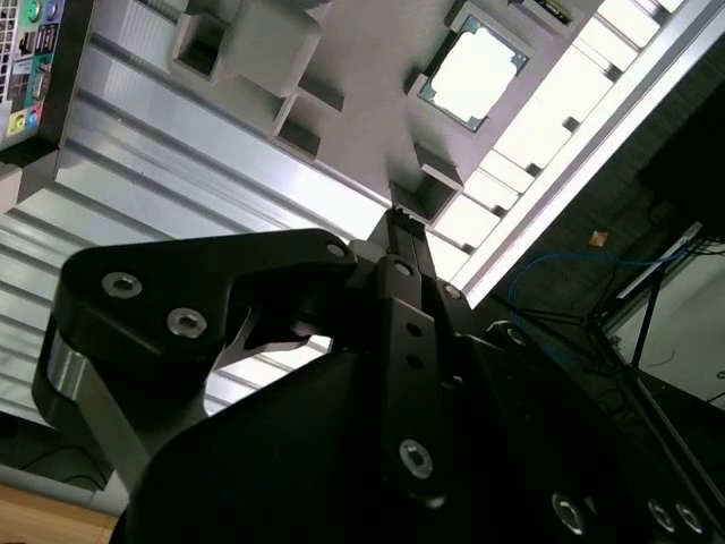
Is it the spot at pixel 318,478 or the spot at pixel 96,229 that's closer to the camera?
The spot at pixel 318,478.
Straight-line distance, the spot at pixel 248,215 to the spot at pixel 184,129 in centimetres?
About 7.9 centimeters.
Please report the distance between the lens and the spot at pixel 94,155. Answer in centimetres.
About 32.9 centimeters.
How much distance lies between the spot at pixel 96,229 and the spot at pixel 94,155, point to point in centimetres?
About 6.5 centimeters.
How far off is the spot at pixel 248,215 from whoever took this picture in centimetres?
About 36.1 centimeters.
